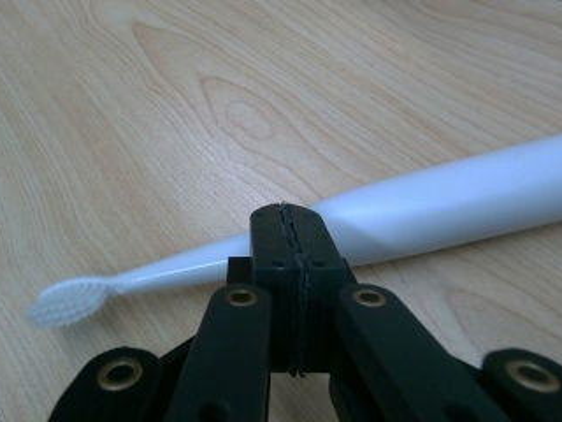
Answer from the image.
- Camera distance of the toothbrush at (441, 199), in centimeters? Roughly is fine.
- From the viewpoint of this photo, the toothbrush at (441, 199) is 12 cm away.
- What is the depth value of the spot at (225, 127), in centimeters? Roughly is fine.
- From the viewpoint of this photo, the spot at (225, 127) is 15 cm away.
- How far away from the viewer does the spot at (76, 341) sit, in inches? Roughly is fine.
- The depth of the spot at (76, 341) is 5 in.
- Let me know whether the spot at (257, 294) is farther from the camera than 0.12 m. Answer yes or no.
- No.
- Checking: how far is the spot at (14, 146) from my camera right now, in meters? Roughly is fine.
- The spot at (14, 146) appears at a camera distance of 0.16 m.
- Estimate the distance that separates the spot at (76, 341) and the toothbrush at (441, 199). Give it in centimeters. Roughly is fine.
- The distance of the spot at (76, 341) from the toothbrush at (441, 199) is about 12 cm.
